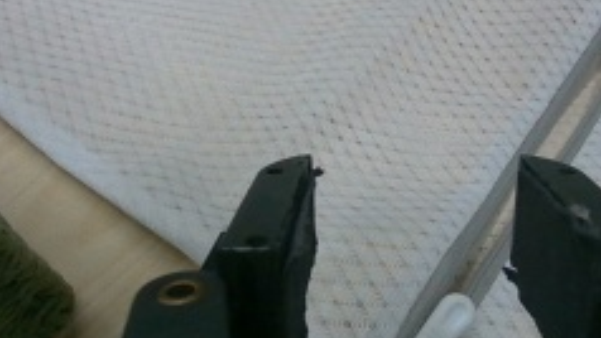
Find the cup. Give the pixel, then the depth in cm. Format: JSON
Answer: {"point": null, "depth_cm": null}
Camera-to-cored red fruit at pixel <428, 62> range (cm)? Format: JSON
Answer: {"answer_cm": null}
Work out how far the zipper at pixel <594, 74> is from the camera's viewpoint. Use cm. Format: JSON
Answer: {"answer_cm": 22.1}
